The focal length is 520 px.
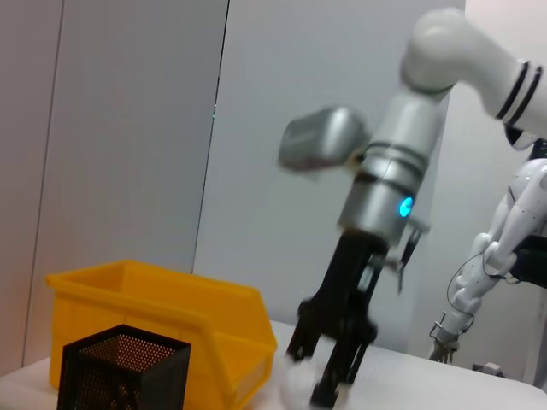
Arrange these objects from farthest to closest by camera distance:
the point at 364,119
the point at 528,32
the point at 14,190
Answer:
the point at 528,32
the point at 364,119
the point at 14,190

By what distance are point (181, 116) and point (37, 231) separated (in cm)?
33.4

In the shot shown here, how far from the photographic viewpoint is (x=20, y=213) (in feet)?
1.822

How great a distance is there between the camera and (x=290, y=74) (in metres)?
0.918

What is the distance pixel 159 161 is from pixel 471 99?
208.9 centimetres

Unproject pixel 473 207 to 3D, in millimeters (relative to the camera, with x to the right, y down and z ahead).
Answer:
(990, 4, 2530)

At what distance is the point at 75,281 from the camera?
1.867 ft

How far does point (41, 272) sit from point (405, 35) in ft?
2.168

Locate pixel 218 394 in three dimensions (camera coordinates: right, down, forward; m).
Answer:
(-0.046, 0.174, 0.486)

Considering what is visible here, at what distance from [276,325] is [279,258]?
0.396 ft

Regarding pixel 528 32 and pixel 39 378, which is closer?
pixel 39 378

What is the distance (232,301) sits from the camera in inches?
24.18

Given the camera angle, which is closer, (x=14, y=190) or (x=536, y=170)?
(x=14, y=190)

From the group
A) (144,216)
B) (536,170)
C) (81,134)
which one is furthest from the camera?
(536,170)

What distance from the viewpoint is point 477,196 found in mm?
2523

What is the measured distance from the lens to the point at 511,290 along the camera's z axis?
253.4 cm

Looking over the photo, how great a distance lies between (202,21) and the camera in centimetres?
85.7

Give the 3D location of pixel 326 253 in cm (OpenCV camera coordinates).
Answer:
(10.4, 8.1, 91.4)

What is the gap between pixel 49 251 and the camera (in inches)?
23.83

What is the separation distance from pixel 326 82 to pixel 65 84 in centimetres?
46.3

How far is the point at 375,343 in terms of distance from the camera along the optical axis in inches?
35.29

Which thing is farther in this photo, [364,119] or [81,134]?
[364,119]

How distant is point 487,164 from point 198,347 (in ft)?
7.643
